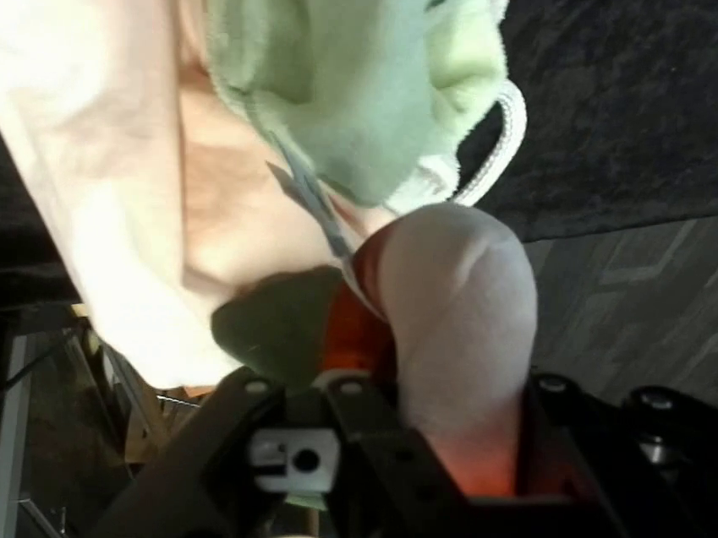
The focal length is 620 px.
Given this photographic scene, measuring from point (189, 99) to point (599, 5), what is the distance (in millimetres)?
242

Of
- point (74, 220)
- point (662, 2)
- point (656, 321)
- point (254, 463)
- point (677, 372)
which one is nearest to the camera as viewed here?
point (254, 463)

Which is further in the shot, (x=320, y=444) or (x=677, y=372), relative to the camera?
(x=677, y=372)

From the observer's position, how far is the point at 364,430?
4.32 inches

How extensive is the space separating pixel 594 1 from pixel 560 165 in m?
0.114

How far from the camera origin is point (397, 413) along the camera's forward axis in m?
0.120

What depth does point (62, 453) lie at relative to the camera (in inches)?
53.39

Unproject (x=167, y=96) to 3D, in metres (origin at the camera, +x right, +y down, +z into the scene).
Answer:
(-0.076, -0.069, 0.245)

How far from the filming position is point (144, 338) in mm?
291

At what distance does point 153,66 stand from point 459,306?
174 mm

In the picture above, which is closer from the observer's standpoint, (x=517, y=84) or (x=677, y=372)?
(x=517, y=84)

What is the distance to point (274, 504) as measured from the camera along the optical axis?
0.373ft

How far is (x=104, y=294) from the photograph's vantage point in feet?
0.917

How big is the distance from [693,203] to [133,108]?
0.454m

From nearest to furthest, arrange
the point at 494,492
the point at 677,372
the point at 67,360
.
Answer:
the point at 494,492
the point at 67,360
the point at 677,372

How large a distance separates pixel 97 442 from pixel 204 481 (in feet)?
6.318

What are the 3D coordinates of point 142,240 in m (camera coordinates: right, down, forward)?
(-0.094, -0.012, 0.266)

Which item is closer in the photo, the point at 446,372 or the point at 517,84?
the point at 446,372

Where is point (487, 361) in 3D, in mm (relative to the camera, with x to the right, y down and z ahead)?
(26, 19, 126)

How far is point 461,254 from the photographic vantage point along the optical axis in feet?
0.425

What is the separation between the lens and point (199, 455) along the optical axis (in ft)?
0.333

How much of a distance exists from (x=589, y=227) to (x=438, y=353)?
0.409 m

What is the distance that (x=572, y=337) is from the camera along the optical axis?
7.945ft
